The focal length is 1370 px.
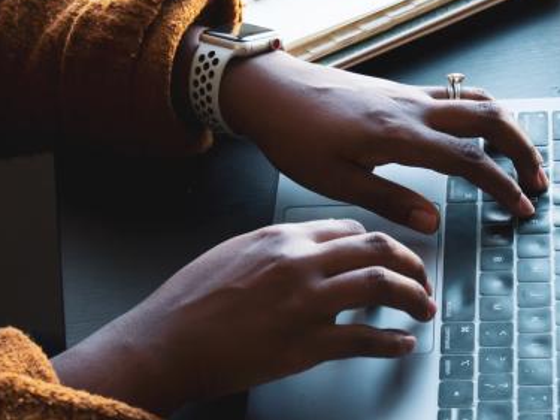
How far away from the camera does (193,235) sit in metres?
0.82

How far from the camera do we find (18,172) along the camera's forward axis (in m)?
1.38

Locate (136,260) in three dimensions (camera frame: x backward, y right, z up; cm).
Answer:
(-81, -8, -3)

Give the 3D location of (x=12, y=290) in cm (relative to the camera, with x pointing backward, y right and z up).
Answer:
(-144, -28, -8)

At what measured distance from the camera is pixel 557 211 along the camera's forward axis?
780 millimetres

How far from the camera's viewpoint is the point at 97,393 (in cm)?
70

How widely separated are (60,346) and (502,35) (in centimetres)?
54

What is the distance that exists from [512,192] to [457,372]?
0.13 meters

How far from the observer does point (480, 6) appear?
3.04ft

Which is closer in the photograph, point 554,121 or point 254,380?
point 254,380

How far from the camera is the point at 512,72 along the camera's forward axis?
89 cm

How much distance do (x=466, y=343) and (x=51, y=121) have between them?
0.34 m

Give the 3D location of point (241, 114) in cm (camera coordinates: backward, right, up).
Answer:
(-85, -2, 6)

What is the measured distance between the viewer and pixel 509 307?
0.73 metres

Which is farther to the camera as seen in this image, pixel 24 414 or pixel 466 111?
pixel 466 111

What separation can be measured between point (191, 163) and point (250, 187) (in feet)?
0.15

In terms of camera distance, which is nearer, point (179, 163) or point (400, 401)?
point (400, 401)

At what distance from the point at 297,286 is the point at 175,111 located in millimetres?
190

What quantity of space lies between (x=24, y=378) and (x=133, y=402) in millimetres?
65

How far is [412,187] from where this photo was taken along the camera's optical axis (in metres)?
0.82

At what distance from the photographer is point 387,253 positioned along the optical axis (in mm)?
725
